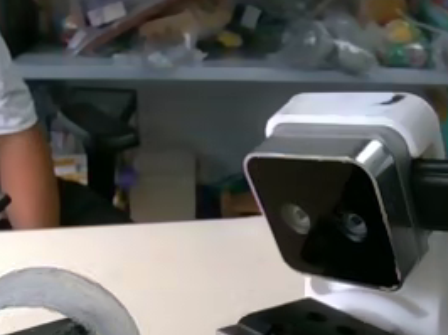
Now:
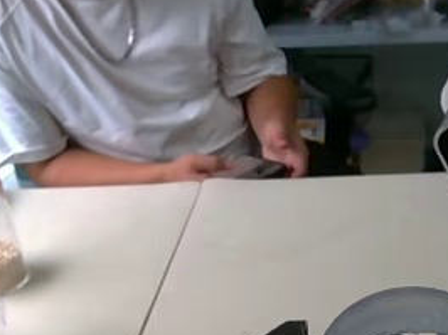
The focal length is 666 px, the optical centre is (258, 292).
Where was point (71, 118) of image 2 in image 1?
out of view
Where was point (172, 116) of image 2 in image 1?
out of view
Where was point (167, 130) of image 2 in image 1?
out of view
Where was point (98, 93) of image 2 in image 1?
out of view
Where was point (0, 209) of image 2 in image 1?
out of view
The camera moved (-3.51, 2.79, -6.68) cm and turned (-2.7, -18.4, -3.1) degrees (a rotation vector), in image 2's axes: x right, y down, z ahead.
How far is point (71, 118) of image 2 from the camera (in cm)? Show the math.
Match in image 1: out of view, so can't triangulate
Depth by eye ≈ 97.7 cm
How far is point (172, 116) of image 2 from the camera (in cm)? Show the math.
Match in image 1: out of view, so can't triangulate
Depth by eye ≈ 102.1 cm
